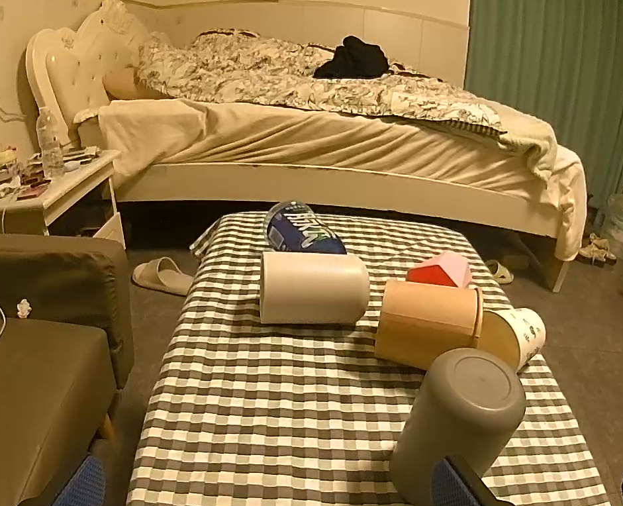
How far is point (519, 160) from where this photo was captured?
135.6 cm

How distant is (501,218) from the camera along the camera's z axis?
1.44 m

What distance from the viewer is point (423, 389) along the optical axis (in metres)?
0.23

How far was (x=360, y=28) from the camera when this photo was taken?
250.0 cm

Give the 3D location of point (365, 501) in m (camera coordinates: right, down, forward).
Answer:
(0.041, 0.167, 0.241)

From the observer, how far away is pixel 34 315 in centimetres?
69.5

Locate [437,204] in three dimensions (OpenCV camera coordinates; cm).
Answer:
(45.7, -18.7, 143.2)

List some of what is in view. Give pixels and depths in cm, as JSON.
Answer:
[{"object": "cluttered nightstand", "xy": [37, 201], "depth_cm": 82.8}]

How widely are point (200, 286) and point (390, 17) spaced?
2722 millimetres

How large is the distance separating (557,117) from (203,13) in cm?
270.0

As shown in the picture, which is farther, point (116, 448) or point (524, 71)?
point (524, 71)

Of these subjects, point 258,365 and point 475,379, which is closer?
point 475,379

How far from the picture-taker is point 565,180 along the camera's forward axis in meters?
1.36

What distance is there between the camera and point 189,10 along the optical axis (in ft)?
7.85

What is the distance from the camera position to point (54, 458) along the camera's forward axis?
46.0cm

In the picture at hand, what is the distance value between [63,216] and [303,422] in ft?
4.18

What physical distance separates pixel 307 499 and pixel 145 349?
939 millimetres

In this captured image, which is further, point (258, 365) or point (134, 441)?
point (134, 441)
